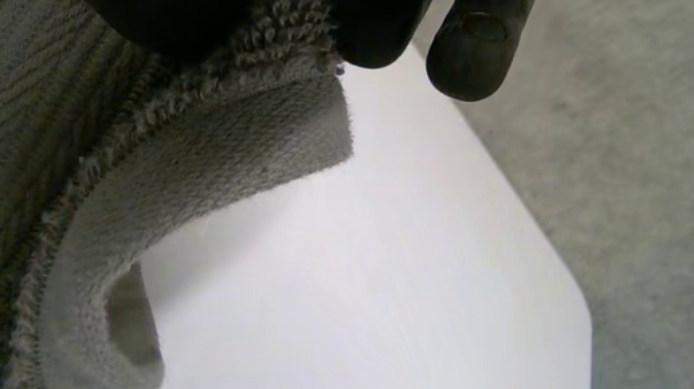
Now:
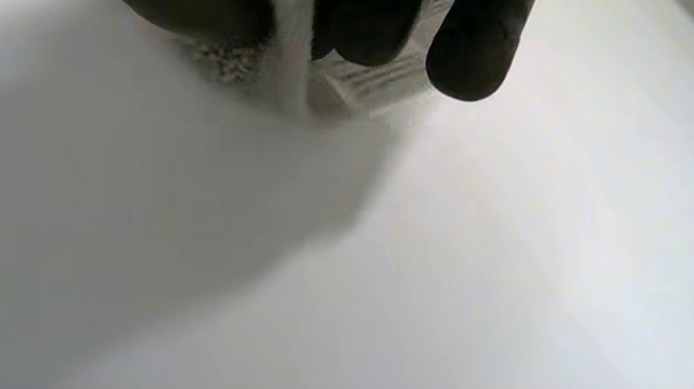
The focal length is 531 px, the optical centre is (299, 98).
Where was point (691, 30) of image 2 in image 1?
[473, 146]
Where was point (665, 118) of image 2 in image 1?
[430, 239]
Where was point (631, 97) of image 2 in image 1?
[404, 222]
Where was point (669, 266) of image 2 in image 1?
[407, 378]
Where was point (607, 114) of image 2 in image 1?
[378, 242]
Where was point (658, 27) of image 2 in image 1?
[443, 148]
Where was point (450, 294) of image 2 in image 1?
out of view
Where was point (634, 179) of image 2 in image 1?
[391, 301]
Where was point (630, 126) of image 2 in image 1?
[397, 251]
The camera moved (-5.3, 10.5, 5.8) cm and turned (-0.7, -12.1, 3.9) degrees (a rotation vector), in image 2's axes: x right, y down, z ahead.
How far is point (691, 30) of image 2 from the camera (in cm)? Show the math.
Same point in image 1: (473, 146)
Lens distortion: small
Corrected for the turn = (473, 146) rotated by (0.7, 12.1, -3.9) degrees = (611, 127)
Shift in y = 127 - 30 = 97 px
Pixels from centre = 127 - 98 = 29 px
Depth = (focal length * move down - pixels from centre * move ahead) / shift = (531 * 10.5 - 29 * 5.8) / 97 = (5575.5 - 168.2) / 97 = 5407.3 / 97 = 55.7 cm
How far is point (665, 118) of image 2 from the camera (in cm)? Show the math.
Same point in image 1: (430, 239)
Lens distortion: small
Corrected for the turn = (430, 239) rotated by (0.7, 12.1, -3.9) degrees = (567, 229)
Shift in y = 229 - 118 = 111 px
Pixels from centre = 229 - 98 = 131 px
Depth = (focal length * move down - pixels from centre * move ahead) / shift = (531 * 10.5 - 131 * 5.8) / 111 = (5575.5 - 759.8) / 111 = 4815.7 / 111 = 43.4 cm
